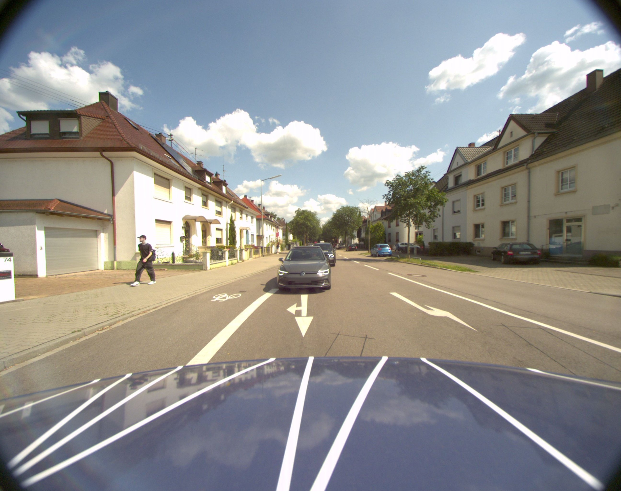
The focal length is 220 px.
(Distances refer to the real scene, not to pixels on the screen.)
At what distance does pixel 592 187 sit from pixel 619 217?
7.29 ft

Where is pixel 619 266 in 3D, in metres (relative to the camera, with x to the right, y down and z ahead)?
(16.18, 0.99, 11.46)

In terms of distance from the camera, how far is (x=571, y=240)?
553 inches

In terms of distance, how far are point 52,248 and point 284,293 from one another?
433 inches

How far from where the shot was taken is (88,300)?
6.12 m

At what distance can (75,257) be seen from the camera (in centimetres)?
1041

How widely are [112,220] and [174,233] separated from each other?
11.8ft

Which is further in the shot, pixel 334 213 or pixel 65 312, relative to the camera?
pixel 334 213

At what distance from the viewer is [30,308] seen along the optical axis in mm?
5352

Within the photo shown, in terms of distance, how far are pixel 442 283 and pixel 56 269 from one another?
16.8m

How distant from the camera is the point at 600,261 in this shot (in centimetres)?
1214

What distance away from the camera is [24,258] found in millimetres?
8862

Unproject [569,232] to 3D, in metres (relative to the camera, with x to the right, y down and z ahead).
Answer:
(18.90, -1.10, 15.98)

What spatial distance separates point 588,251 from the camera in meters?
13.1

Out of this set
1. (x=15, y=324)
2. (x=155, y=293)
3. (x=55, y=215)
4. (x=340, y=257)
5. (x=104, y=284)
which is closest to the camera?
(x=15, y=324)

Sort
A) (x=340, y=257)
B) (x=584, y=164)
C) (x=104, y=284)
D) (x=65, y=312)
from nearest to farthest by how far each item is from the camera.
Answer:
(x=65, y=312)
(x=104, y=284)
(x=584, y=164)
(x=340, y=257)

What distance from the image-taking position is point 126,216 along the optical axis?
11.6m

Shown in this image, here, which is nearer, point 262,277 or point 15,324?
point 15,324

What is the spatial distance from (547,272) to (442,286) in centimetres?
817

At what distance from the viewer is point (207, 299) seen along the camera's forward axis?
6.83 m

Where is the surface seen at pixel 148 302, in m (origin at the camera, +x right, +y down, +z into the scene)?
(-4.63, 1.55, 6.20)

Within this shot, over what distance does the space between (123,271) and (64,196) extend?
200 inches

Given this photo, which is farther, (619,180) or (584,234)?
(584,234)
